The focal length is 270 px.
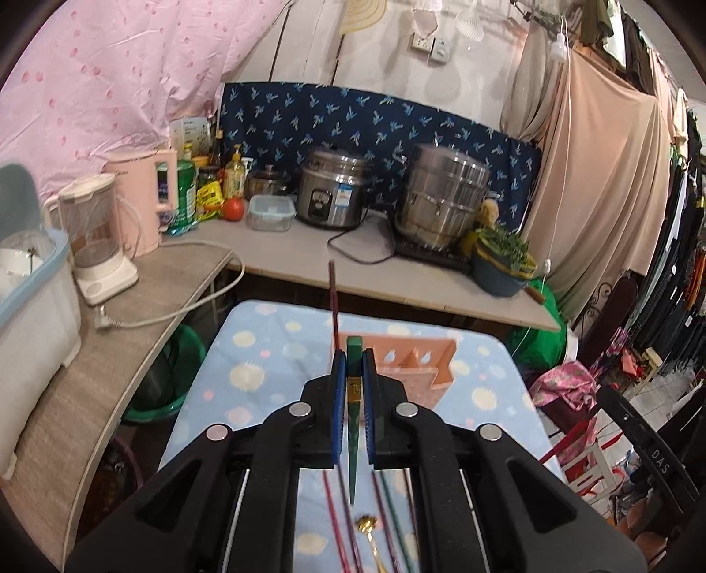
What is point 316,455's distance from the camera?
0.205ft

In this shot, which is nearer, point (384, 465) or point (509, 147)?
point (384, 465)

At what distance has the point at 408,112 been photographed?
0.915 meters

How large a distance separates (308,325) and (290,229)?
1.349ft

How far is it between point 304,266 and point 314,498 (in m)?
0.539

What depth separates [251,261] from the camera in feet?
2.153

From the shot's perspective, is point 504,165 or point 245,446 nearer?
point 245,446

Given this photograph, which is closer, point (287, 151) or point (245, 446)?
point (245, 446)

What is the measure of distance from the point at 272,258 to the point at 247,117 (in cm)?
74.4

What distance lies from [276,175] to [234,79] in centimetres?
56.7

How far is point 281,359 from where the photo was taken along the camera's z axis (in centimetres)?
47.6

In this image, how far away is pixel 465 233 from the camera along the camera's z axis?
0.852 metres

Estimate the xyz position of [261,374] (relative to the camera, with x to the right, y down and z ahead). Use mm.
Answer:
(-160, 154, 437)

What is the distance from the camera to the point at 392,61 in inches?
34.66

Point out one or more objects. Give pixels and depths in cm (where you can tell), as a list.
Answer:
- gold spoon [369,529]
- dark red chopstick [334,300]
- pink utensil holder [424,366]
- blue spotted cloth [265,353]: 47.9 cm
- steel steamer pot [441,199]: 75.5 cm
- rice cooker [331,190]: 82.7 cm

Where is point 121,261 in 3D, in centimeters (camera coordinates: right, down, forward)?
(-50.5, -5.3, 42.6)

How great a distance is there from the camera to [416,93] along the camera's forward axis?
0.960m

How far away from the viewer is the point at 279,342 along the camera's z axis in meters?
0.509
